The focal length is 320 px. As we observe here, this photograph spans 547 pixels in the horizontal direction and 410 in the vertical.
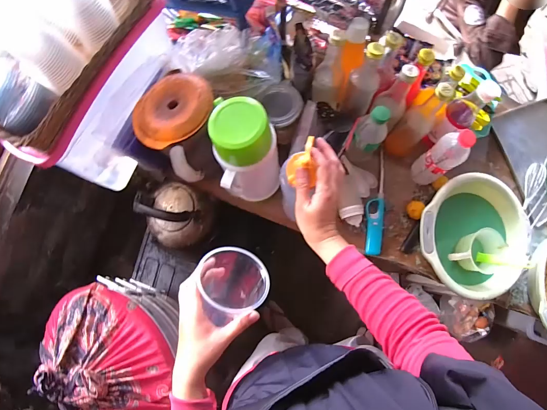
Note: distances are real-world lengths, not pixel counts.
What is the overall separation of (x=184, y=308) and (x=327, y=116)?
48.6cm

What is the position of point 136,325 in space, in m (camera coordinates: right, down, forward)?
(-0.278, 0.229, 0.558)

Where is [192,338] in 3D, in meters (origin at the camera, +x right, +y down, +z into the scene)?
(-0.106, 0.164, 0.366)

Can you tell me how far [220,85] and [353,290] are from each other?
1.348 feet

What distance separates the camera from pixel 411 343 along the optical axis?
354mm

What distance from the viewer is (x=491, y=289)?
0.538 m

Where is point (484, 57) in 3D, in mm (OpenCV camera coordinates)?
(545, -411, 652)

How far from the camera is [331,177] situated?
45.9 cm

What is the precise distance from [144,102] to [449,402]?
0.569 metres

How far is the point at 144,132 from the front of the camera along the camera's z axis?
477mm

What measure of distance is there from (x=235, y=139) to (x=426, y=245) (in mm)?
402

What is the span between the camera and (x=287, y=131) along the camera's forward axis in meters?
0.640

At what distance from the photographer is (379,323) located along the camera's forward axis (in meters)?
0.401

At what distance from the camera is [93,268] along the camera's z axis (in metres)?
1.104

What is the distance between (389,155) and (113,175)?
2.094ft

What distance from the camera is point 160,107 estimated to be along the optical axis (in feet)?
1.602

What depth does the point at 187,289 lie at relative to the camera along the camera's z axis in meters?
0.397
